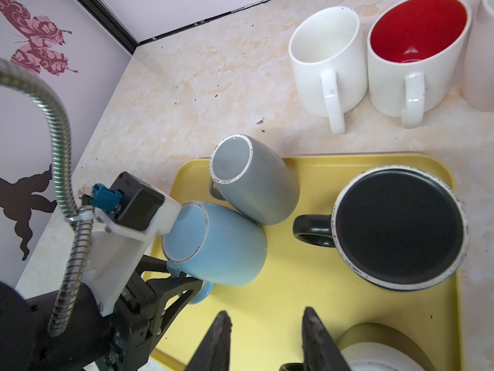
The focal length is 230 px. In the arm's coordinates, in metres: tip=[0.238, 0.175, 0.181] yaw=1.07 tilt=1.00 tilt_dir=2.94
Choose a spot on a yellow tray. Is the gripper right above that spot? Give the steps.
Yellow tray: pixel (299, 280)
Where the gripper would land: (336, 321)
Error right in the image ~ -0.036 m
Error up in the image ~ 0.038 m
Image right, in the arm's axes = (cos(yaw), sin(yaw)) = (cos(1.07), sin(1.07)) = (0.480, 0.877)
Image up, in the arm's axes = (-sin(yaw), cos(yaw)) = (-0.877, 0.480)
Move = error right * image right + error up * image up = -0.036 * (0.480, 0.877) + 0.038 * (-0.877, 0.480) = (-0.051, -0.013) m
Target = tip + move = (0.238, 0.175) + (-0.051, -0.013) = (0.187, 0.162) m
Length of the move = sqrt((-0.051)**2 + (-0.013)**2) = 0.053 m
Lined up (within 0.02 m)? 0.053 >= 0.02, so no
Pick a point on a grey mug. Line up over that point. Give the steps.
Grey mug: pixel (257, 182)
Where the gripper would land: (336, 321)
Error right in the image ~ -0.047 m
Error up in the image ~ 0.115 m
Image right, in the arm's axes = (cos(yaw), sin(yaw)) = (cos(1.07), sin(1.07)) = (0.480, 0.877)
Image up, in the arm's axes = (-sin(yaw), cos(yaw)) = (-0.877, 0.480)
Move = error right * image right + error up * image up = -0.047 * (0.480, 0.877) + 0.115 * (-0.877, 0.480) = (-0.123, 0.014) m
Target = tip + move = (0.238, 0.175) + (-0.123, 0.014) = (0.115, 0.189) m
Length of the move = sqrt((-0.123)**2 + 0.014**2) = 0.124 m
Already lined up (within 0.02 m)? 0.124 >= 0.02, so no
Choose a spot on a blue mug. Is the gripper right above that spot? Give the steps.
Blue mug: pixel (220, 244)
Where the gripper would land: (336, 321)
Error right in the image ~ -0.086 m
Error up in the image ~ 0.060 m
Image right, in the arm's axes = (cos(yaw), sin(yaw)) = (cos(1.07), sin(1.07)) = (0.480, 0.877)
Image up, in the arm's axes = (-sin(yaw), cos(yaw)) = (-0.877, 0.480)
Move = error right * image right + error up * image up = -0.086 * (0.480, 0.877) + 0.060 * (-0.877, 0.480) = (-0.094, -0.047) m
Target = tip + move = (0.238, 0.175) + (-0.094, -0.047) = (0.144, 0.128) m
Length of the move = sqrt((-0.094)**2 + (-0.047)**2) = 0.105 m
Lined up (within 0.02 m)? 0.105 >= 0.02, so no
